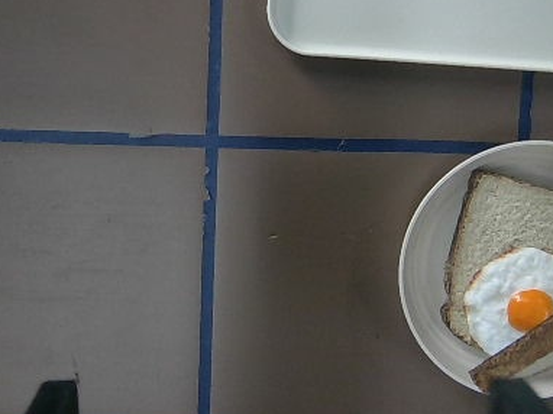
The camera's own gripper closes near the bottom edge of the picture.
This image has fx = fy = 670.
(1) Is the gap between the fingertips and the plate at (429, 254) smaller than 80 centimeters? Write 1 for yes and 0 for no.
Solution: 1
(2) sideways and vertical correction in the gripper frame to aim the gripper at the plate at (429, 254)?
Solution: 14.2 centimeters to the right; 5.8 centimeters down
